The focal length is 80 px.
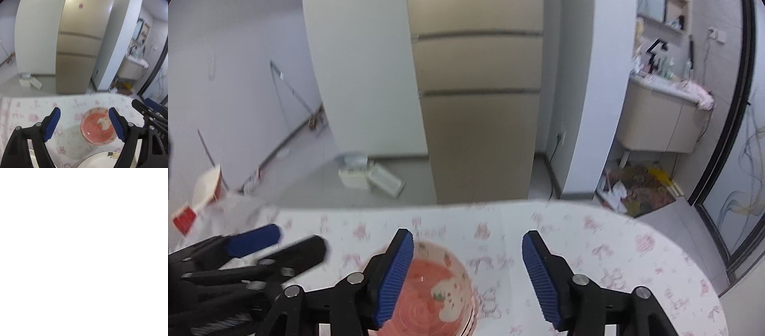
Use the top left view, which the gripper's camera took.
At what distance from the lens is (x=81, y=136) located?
24.7 cm

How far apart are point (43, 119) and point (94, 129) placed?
20.2 cm

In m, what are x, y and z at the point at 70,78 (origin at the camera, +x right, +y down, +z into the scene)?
(-0.184, -0.080, 1.115)

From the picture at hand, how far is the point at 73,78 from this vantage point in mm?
1119

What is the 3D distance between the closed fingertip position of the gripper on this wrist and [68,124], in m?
0.196

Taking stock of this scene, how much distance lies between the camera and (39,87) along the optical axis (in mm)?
1254

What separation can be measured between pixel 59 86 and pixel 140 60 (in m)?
1.712

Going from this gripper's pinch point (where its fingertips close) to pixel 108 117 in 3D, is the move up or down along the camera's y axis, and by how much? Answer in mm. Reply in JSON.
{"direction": "down", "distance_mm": 78}

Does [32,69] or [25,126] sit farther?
[32,69]

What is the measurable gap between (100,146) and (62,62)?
92.2 centimetres

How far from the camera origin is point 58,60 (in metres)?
0.895

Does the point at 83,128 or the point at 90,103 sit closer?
the point at 83,128

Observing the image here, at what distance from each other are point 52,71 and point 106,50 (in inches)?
44.04

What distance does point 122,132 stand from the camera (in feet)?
0.204

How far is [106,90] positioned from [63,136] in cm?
148.4

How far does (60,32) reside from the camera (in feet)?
2.249

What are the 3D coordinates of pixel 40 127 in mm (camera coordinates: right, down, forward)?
(-45, 44, 63)

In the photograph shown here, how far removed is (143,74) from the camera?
147.1cm

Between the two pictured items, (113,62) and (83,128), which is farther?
(113,62)

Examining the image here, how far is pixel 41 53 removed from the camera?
4.009ft

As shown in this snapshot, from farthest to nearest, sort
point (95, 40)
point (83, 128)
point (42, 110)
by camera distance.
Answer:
1. point (95, 40)
2. point (42, 110)
3. point (83, 128)

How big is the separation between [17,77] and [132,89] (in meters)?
2.923

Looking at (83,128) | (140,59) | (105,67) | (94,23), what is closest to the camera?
(83,128)

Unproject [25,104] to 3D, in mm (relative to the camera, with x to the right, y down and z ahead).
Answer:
(-268, 92, 279)

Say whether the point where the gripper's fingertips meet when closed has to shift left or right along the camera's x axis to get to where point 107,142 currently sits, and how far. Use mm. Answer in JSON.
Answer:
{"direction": "right", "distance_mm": 65}

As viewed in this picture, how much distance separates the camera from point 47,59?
4.372ft

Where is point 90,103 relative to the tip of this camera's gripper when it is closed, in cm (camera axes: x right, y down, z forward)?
(3.3, 5.6, 25.5)
